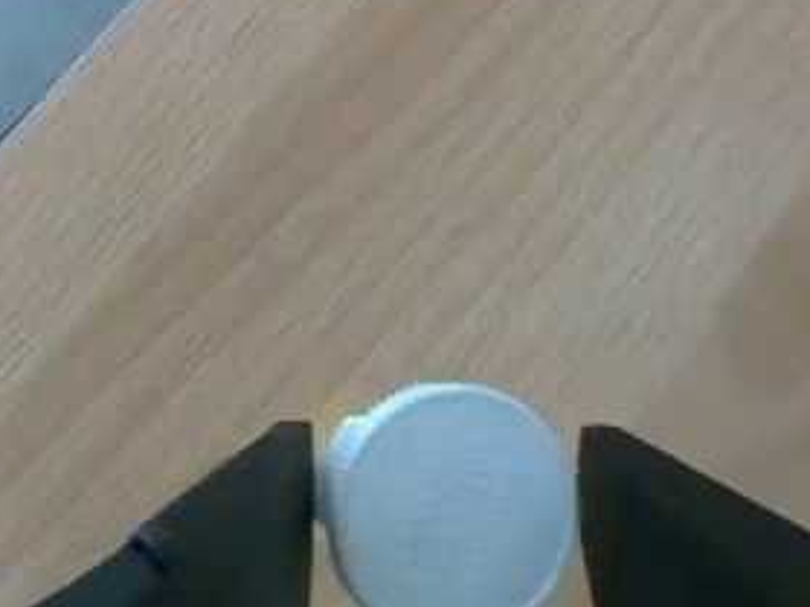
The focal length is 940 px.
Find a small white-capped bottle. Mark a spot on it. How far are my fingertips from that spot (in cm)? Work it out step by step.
Where the fingertips would meet: at (464, 472), depth ≈ 11.0 cm
Small white-capped bottle: at (442, 512), depth ≈ 9.4 cm
Forward = object depth - fingertip depth = 9.4 - 11.0 = -1.6 cm
Right of the fingertips ≈ -0.4 cm
Down from the fingertips ≈ 0.1 cm
Straight-line distance = sqrt(forward^2 + right^2 + down^2) = sqrt((-1.6)^2 + (-0.4)^2 + 0.1^2) = 1.7 cm
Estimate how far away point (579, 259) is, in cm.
16.6
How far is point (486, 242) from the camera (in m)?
0.165
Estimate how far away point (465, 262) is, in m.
0.165
